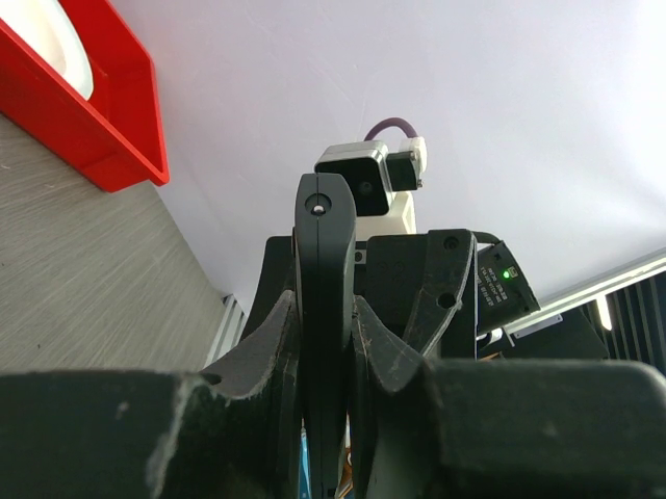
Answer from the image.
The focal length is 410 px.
How far apart, point to point, are the surface at <199, 269> and the surface at <74, 155> (m)? A rough figure will do.
0.30 meters

Am I right that the surface at <355, 77> is closer to the camera than the surface at <74, 155>, or not? Write 1 for yes and 0 for no.
0

How far is the surface at <205, 225> from me, looking through this camera (m)? A rough figure will do.
0.75 meters

Could you estimate how far the surface at <199, 269> is from the camera (m)? A rough figure will do.
0.70 meters

What's the camera-distance offset of the surface at <410, 106> beyond the surface at <40, 413> (m)? A rough figure will do.
0.67 meters

